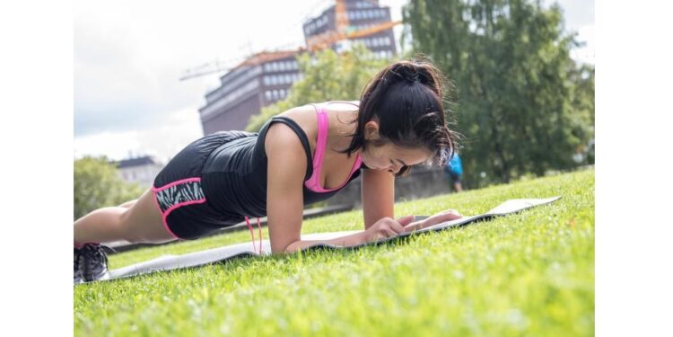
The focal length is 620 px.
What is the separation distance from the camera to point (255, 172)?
2953mm

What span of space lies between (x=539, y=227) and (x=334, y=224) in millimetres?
3978

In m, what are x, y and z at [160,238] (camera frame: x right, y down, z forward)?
(-1.03, 0.41, 3.62)

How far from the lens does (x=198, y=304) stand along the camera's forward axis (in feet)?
5.62

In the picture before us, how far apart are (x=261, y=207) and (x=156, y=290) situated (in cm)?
100

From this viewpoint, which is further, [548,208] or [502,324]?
[548,208]

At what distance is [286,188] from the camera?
2.59 meters

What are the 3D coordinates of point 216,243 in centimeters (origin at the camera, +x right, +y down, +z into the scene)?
(-128, 80, 658)

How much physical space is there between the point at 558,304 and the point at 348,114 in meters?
1.82

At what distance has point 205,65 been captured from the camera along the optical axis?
63.8 metres

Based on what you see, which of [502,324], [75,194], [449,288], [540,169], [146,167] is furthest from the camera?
[146,167]

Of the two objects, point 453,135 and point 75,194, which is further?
point 75,194

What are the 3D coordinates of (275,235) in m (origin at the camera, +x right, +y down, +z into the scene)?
(-0.27, 0.29, 2.69)

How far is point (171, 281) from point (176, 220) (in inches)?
36.6

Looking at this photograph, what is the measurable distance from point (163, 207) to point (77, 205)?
28624 mm

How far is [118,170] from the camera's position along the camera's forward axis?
4069 cm

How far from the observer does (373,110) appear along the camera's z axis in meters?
2.64

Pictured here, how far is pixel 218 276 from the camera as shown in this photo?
2.39 meters

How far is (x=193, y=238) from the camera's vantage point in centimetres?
366

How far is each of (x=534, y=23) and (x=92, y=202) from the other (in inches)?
990

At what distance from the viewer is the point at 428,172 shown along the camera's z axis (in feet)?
48.5

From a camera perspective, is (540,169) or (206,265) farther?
(540,169)

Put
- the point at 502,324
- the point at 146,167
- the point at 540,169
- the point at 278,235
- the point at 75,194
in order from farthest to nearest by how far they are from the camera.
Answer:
1. the point at 146,167
2. the point at 75,194
3. the point at 540,169
4. the point at 278,235
5. the point at 502,324
